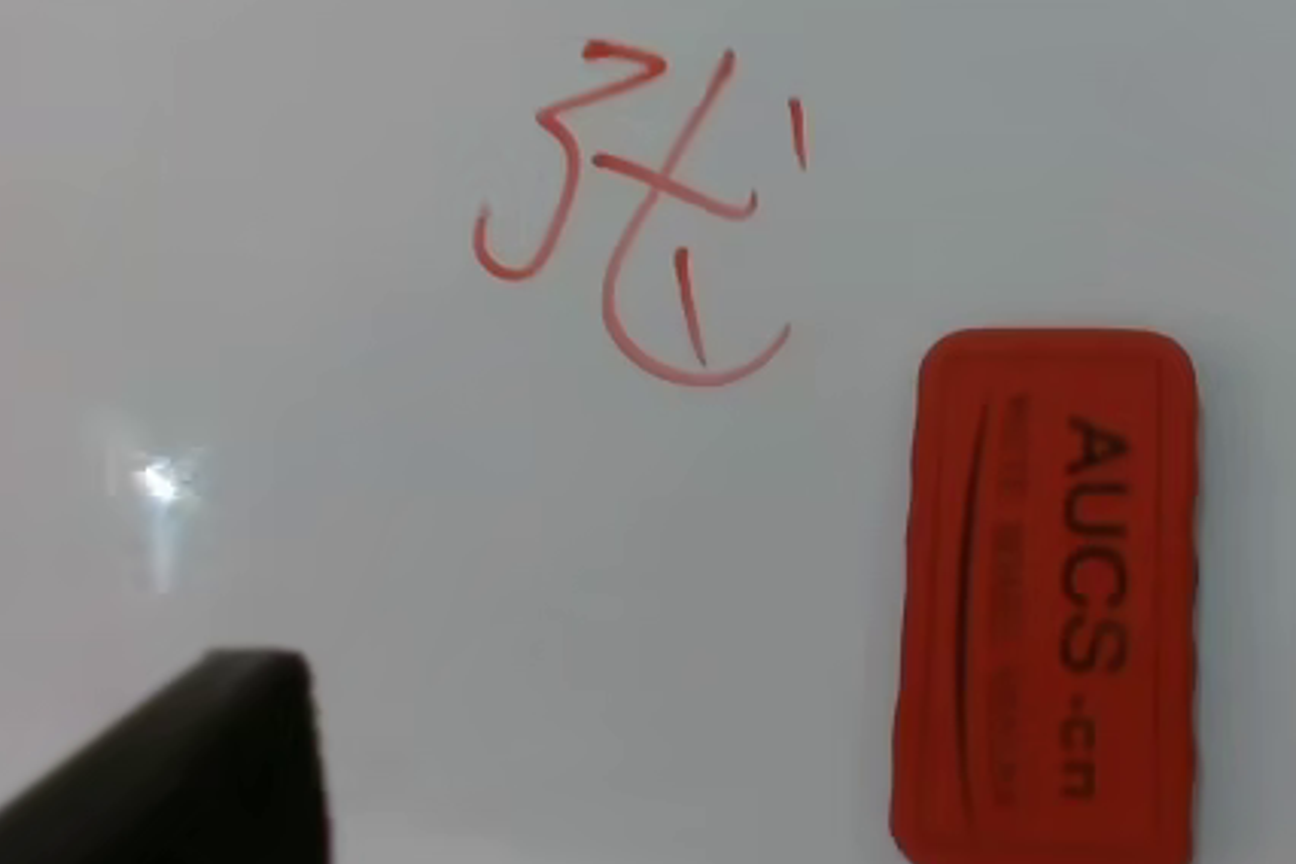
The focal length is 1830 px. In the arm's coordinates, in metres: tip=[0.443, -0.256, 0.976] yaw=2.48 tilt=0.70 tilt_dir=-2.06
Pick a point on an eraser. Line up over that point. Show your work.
Eraser: at (1045, 746)
Spot straight below the gripper: (1105, 787)
Error right in the image ≈ -0.011 m
Error up in the image ≈ 0.007 m
Image right, in the arm's axes = (cos(yaw), sin(yaw)) = (cos(2.48), sin(2.48)) = (-0.789, 0.614)
Image up, in the arm's axes = (-sin(yaw), cos(yaw)) = (-0.614, -0.789)
Move = error right × image right + error up × image up = -0.011 × (-0.789, 0.614) + 0.007 × (-0.614, -0.789) = (0.004, -0.012) m
Goal = tip + move = (0.443, -0.256) + (0.004, -0.012) = (0.447, -0.268) m
Distance to move = √(0.004² + (-0.012)²) = 0.013 m
Lined up before moving (within 0.02 m)? 0.013 < 0.02, so yes
